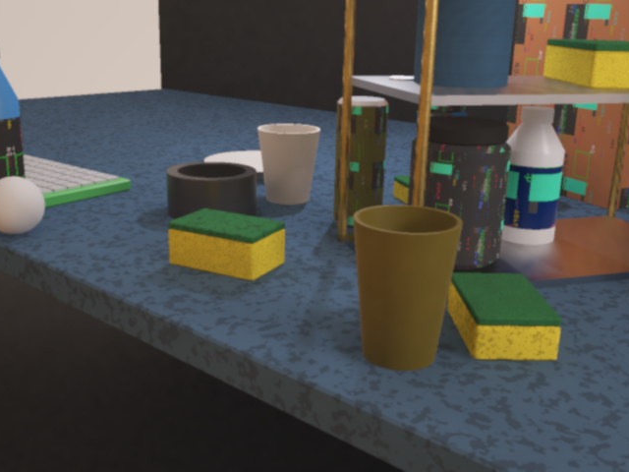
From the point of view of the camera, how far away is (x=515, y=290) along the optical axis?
530mm

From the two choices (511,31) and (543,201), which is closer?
(511,31)

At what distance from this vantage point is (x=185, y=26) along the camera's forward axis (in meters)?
1.96

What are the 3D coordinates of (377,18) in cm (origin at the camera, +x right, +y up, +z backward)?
(13.4, 45.9, -155.1)

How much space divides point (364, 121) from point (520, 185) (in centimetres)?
16.6

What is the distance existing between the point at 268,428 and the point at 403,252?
4.650 feet

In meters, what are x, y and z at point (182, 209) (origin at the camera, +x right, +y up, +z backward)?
(-0.141, 0.028, -0.786)

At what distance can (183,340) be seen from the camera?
1.753 feet

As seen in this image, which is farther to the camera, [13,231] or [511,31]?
[13,231]

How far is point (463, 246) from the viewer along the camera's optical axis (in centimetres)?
63.2

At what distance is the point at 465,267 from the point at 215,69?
140.5cm

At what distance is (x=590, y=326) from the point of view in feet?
1.80

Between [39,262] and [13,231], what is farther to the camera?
[13,231]

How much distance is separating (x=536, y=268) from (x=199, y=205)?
0.35 metres

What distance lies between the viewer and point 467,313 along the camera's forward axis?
50.8 centimetres

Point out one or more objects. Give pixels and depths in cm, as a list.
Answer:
- sponge (227, 243): 62.1 cm
- cup (288, 161): 85.0 cm
- jar (468, 182): 61.5 cm

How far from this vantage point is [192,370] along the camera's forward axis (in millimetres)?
2047

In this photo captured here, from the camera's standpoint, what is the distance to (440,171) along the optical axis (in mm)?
619
